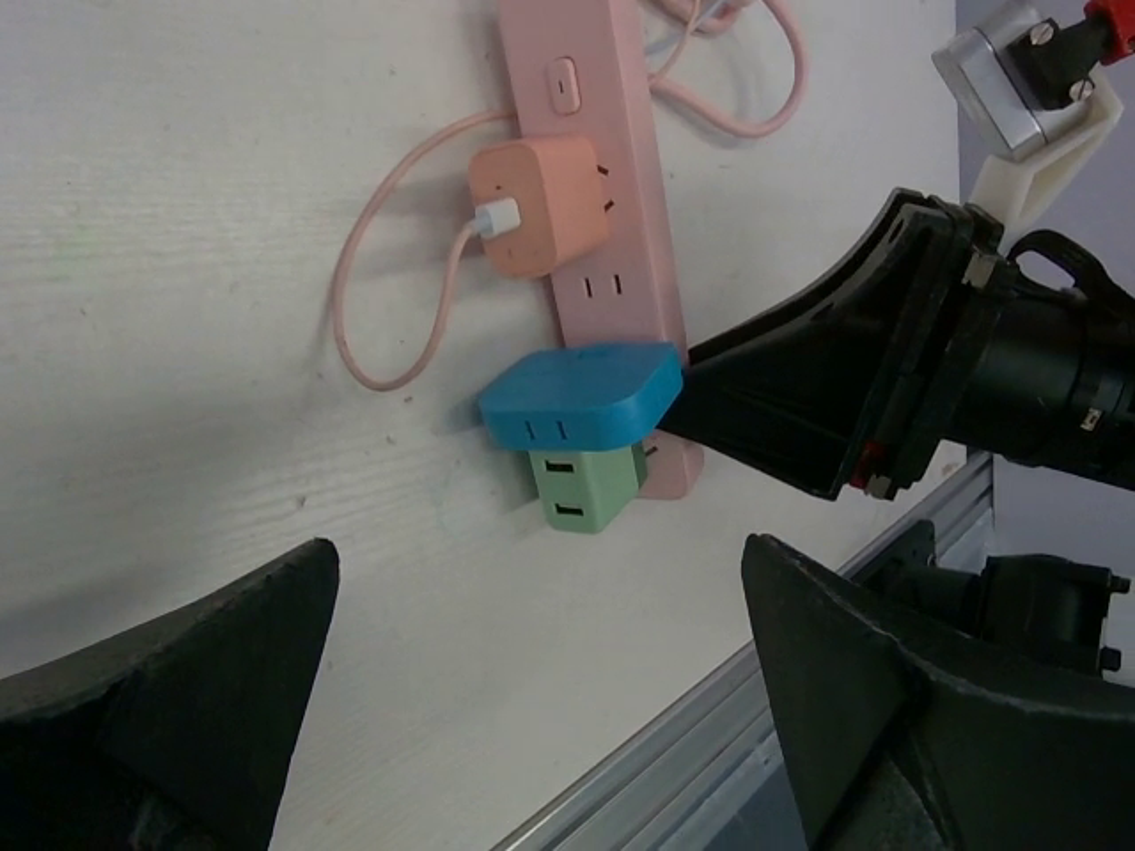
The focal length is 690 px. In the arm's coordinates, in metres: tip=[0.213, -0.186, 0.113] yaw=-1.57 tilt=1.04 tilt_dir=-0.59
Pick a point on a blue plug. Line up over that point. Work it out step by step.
Blue plug: at (596, 398)
Spot straight below the gripper: (328, 495)
Error right in the picture ≈ 0.061 m
Error up in the picture ≈ 0.031 m
Picture right, in the arm's axes = (cos(yaw), sin(yaw)) = (cos(-1.57), sin(-1.57)) = (0.001, -1.000)
Picture up, in the arm's axes = (-sin(yaw), cos(yaw)) = (1.000, 0.001)
Move = error right × picture right + error up × picture up = 0.061 × (0.001, -1.000) + 0.031 × (1.000, 0.001) = (0.031, -0.061) m
New position = tip + move = (0.213, -0.186) + (0.031, -0.061) = (0.244, -0.247) m
Distance to move = √(0.031² + (-0.061)²) = 0.068 m
Already lined up (within 0.02 m)? 0.068 ≥ 0.02, so no
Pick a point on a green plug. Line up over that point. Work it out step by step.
Green plug: at (586, 488)
Spot straight below the gripper: (328, 495)
Error right in the picture ≈ 0.075 m
Error up in the picture ≈ -0.001 m
Picture right, in the arm's axes = (cos(yaw), sin(yaw)) = (cos(-1.57), sin(-1.57)) = (0.001, -1.000)
Picture up, in the arm's axes = (-sin(yaw), cos(yaw)) = (1.000, 0.001)
Move = error right × picture right + error up × picture up = 0.075 × (0.001, -1.000) + (-0.001) × (1.000, 0.001) = (-0.001, -0.075) m
New position = tip + move = (0.213, -0.186) + (-0.001, -0.075) = (0.212, -0.261) m
Distance to move = √((-0.001)² + (-0.075)²) = 0.075 m
Already lined up (within 0.02 m)? 0.075 ≥ 0.02, so no
